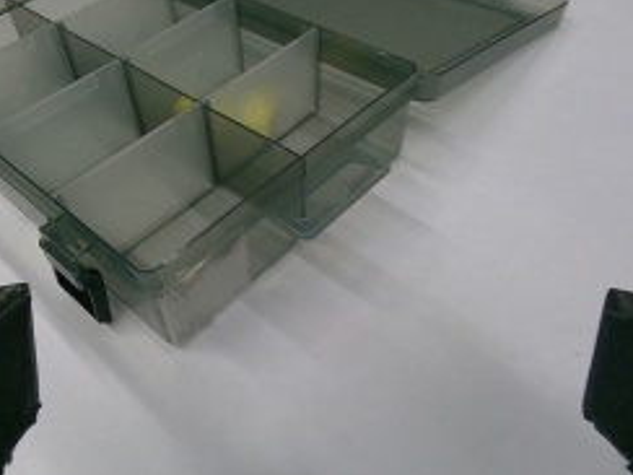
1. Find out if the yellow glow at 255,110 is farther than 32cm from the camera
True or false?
false
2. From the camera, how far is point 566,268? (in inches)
About 8in.
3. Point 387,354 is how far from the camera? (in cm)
Point 387,354 sits about 18cm away.
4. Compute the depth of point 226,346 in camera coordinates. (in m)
0.18m, roughly.
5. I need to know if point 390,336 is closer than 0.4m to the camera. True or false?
true
